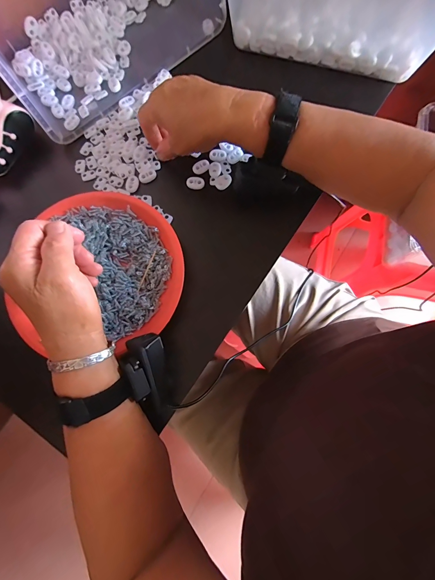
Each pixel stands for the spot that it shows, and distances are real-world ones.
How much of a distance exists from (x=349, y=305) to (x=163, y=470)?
365mm

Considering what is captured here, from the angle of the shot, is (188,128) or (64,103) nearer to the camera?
(188,128)

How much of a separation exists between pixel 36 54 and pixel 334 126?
408 millimetres

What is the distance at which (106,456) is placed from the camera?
0.789 feet

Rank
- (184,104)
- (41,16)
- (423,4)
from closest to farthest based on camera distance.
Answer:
1. (184,104)
2. (423,4)
3. (41,16)

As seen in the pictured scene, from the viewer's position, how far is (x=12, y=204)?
40.5cm

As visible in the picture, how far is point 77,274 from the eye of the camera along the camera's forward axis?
225mm

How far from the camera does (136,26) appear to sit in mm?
421

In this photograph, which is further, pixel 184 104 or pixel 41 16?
pixel 41 16

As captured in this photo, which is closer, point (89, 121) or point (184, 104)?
point (184, 104)

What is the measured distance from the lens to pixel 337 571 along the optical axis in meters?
0.185

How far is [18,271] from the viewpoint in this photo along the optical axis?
0.696ft

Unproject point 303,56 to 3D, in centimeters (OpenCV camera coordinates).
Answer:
(11.8, -32.0, 39.8)

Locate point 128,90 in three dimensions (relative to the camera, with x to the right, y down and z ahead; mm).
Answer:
(-123, -274, 398)

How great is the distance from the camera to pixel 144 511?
0.255 metres

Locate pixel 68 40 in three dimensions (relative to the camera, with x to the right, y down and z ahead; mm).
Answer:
(-204, -341, 397)

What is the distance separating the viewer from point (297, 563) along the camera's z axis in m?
0.203

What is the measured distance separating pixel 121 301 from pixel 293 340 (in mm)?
279

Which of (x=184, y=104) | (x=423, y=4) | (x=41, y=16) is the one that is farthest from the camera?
(x=41, y=16)

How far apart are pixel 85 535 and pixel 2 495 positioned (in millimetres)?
1192

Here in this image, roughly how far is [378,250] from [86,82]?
0.633 m

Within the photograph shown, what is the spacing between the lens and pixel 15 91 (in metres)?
0.314

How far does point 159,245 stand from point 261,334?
0.786 ft
